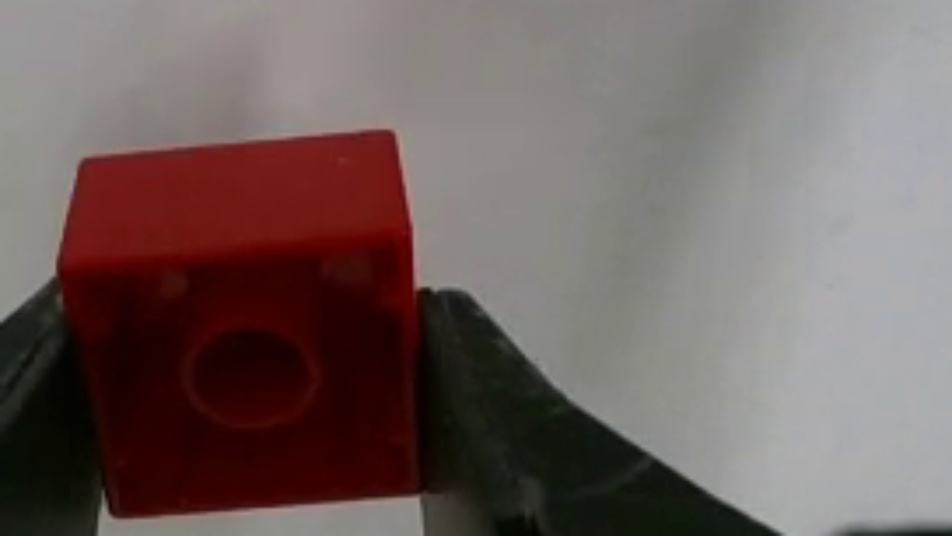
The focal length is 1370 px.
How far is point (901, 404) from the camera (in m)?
0.192
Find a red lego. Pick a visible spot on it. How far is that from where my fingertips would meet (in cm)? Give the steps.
Where the fingertips would meet: pixel (257, 312), depth ≈ 14.9 cm
Red lego: pixel (236, 275), depth ≈ 12.4 cm
Forward = object depth - fingertip depth = 12.4 - 14.9 = -2.5 cm
Right of the fingertips ≈ -0.1 cm
Down from the fingertips ≈ -0.6 cm
Distance = sqrt(forward^2 + right^2 + down^2) = sqrt((-2.5)^2 + (-0.1)^2 + (-0.6)^2) = 2.6 cm
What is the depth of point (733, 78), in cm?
16.9
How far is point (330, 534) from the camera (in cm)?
20.8
